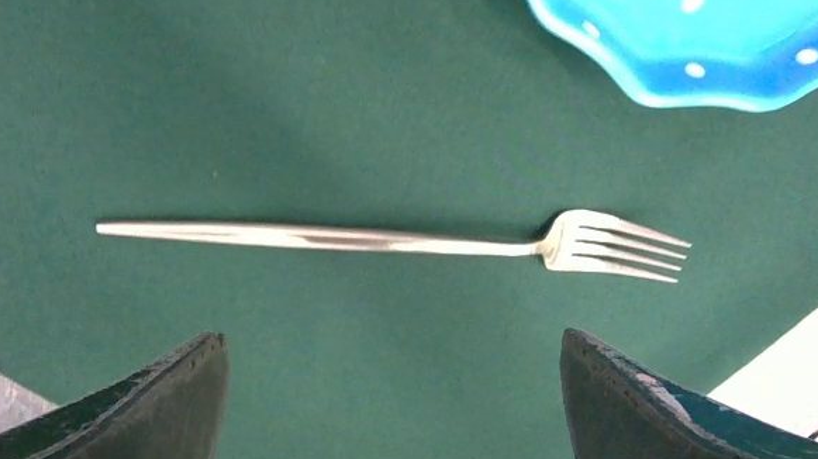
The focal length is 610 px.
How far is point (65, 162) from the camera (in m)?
0.198
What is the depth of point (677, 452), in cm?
8.4
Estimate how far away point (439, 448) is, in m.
0.291
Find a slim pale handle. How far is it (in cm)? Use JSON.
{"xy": [209, 231], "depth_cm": 21.8}
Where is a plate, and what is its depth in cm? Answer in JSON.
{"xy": [724, 16], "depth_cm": 21.2}
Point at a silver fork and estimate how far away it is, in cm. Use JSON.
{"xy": [586, 245], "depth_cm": 25.4}
